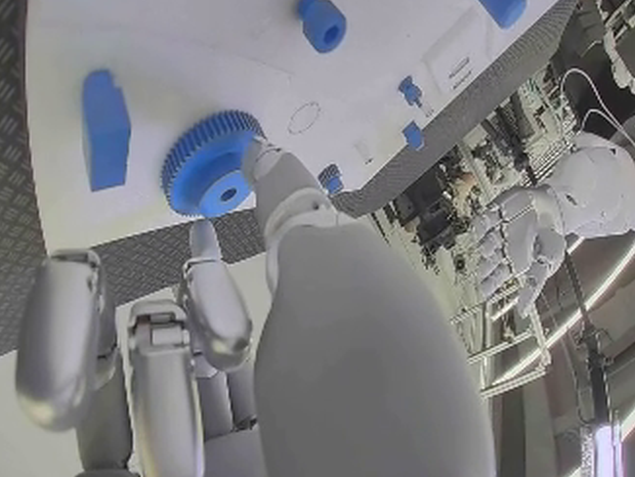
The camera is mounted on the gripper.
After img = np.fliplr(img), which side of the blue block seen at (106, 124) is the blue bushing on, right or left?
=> left
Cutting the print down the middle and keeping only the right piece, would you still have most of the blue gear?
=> no
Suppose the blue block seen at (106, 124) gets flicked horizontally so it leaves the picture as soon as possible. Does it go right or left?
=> left
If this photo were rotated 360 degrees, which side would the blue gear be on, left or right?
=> left
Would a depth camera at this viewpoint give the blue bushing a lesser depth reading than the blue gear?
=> yes
